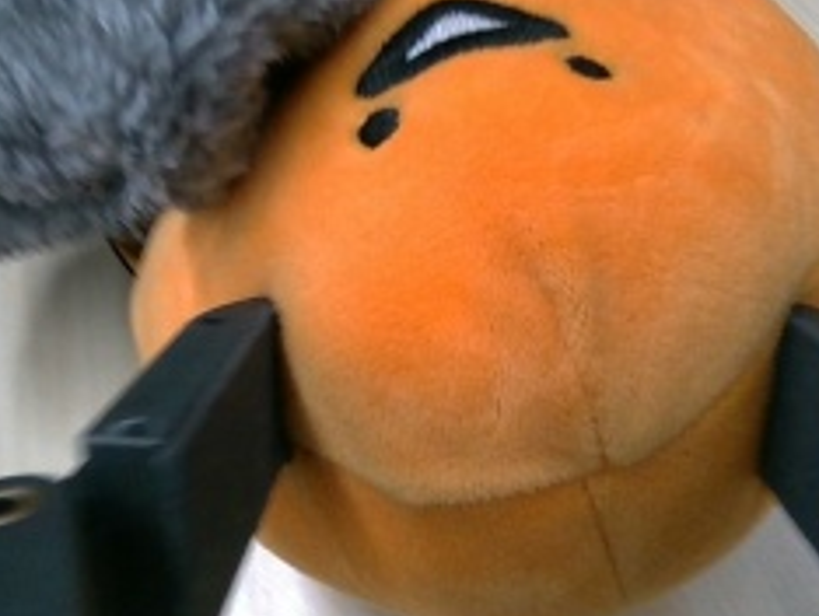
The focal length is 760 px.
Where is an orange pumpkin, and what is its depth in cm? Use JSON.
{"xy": [540, 215], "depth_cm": 8.1}
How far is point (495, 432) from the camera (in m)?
0.080
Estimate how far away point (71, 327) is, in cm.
20.3
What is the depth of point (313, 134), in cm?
9.7
